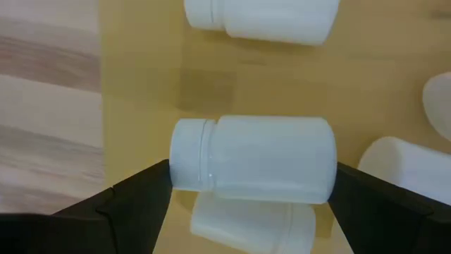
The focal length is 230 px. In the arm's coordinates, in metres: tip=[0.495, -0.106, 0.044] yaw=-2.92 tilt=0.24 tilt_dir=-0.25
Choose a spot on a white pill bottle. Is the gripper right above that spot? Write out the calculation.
White pill bottle: pixel (252, 158)
Going straight down, the gripper lands at: (248, 167)
Offset right in the picture ≈ 0.003 m
Offset up in the picture ≈ 0.011 m
Picture right, in the arm's axes = (cos(yaw), sin(yaw)) = (cos(-2.92), sin(-2.92)) = (-0.976, -0.220)
Picture up, in the arm's axes = (-sin(yaw), cos(yaw)) = (0.220, -0.976)
Move = offset right × picture right + offset up × picture up = 0.003 × (-0.976, -0.220) + 0.011 × (0.220, -0.976) = (-0.001, -0.011) m
New position = tip + move = (0.495, -0.106) + (-0.001, -0.011) = (0.494, -0.117) m
Distance to move = √((-0.001)² + (-0.011)²) = 0.011 m
Lined up (within 0.02 m)? 0.011 < 0.02, so yes
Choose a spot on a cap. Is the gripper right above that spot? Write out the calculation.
Cap: pixel (204, 22)
Going straight down, the gripper lands at: (248, 167)
Offset right in the picture ≈ -0.026 m
Offset up in the picture ≈ 0.068 m
Picture right, in the arm's axes = (cos(yaw), sin(yaw)) = (cos(-2.92), sin(-2.92)) = (-0.976, -0.220)
Picture up, in the arm's axes = (-sin(yaw), cos(yaw)) = (0.220, -0.976)
Move = offset right × picture right + offset up × picture up = -0.026 × (-0.976, -0.220) + 0.068 × (0.220, -0.976) = (0.040, -0.061) m
New position = tip + move = (0.495, -0.106) + (0.040, -0.061) = (0.535, -0.167) m
Distance to move = √(0.040² + (-0.061)²) = 0.073 m
Lined up (within 0.02 m)? 0.073 ≥ 0.02, so no
